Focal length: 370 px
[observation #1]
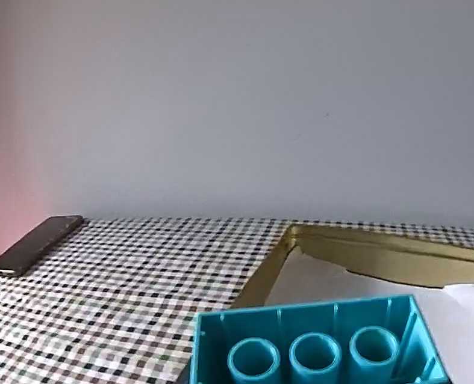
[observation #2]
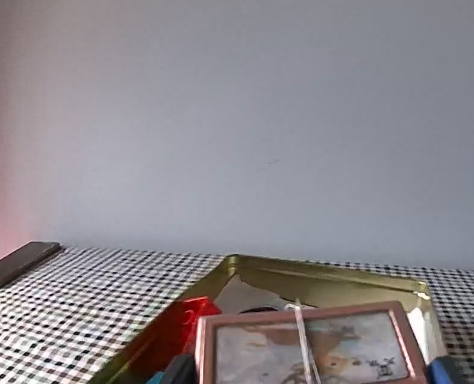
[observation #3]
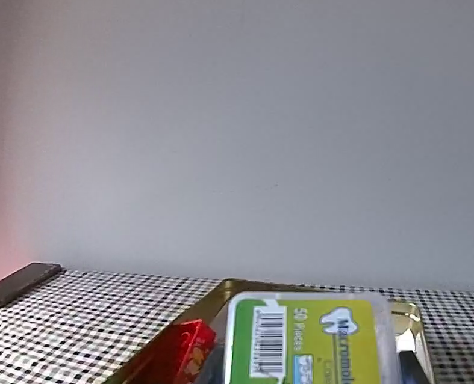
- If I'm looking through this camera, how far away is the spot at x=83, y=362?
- 28.7 cm.
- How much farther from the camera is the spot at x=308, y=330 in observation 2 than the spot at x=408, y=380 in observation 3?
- 2.9 cm.
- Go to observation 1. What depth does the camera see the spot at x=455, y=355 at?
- 19.4 cm.
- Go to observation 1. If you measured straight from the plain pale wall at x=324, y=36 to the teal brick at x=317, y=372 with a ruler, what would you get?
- 39.3 cm.
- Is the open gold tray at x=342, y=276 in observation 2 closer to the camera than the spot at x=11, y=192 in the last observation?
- Yes.
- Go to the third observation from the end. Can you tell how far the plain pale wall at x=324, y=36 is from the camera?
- 39.3 cm.
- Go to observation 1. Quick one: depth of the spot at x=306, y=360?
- 8.9 cm.
